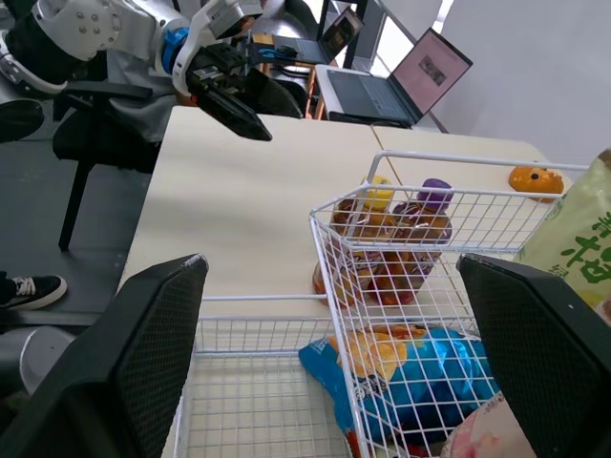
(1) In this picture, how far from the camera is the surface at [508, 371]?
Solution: 8.1 cm
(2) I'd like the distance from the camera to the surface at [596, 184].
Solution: 19.9 cm
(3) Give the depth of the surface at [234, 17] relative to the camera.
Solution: 34.5 cm
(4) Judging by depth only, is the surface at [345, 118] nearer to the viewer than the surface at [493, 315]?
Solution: No
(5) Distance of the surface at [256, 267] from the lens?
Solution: 44.5 cm
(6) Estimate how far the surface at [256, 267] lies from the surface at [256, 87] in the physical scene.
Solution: 20.7 cm
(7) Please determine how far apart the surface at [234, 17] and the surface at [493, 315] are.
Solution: 35.6 cm
